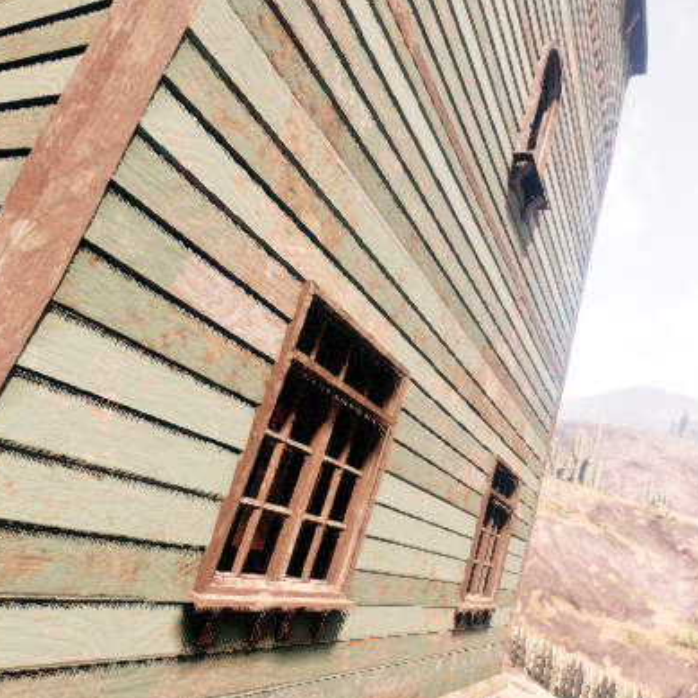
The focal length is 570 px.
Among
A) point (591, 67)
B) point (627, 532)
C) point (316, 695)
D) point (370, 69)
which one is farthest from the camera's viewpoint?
point (627, 532)

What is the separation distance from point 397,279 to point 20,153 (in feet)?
7.56

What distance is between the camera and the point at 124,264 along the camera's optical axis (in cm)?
189

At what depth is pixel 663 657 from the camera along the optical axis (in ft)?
65.2

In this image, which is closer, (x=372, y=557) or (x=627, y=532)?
(x=372, y=557)

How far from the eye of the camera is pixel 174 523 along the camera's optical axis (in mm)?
2307

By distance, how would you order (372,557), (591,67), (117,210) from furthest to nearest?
(591,67) → (372,557) → (117,210)

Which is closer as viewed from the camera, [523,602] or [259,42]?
[259,42]

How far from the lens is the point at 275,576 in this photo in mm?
3059

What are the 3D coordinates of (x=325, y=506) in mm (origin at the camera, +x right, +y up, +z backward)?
(-144, -922, -3457)

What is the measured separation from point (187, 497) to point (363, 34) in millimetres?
2402

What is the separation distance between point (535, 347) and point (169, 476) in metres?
5.70

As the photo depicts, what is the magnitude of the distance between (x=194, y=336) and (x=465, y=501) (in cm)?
399

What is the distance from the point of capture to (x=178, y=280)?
6.90 feet

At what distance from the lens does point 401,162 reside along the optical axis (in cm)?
346

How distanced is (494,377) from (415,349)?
6.38 feet

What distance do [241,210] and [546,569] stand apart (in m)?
26.1

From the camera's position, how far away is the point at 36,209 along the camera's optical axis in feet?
5.19

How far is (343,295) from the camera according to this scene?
3.12 metres

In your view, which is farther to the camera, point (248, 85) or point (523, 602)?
point (523, 602)

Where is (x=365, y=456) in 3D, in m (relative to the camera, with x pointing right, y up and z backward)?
(0.10, -0.69, -3.80)

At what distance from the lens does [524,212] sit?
18.8 ft

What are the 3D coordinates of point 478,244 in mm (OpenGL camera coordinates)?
(1075, 882, -4821)
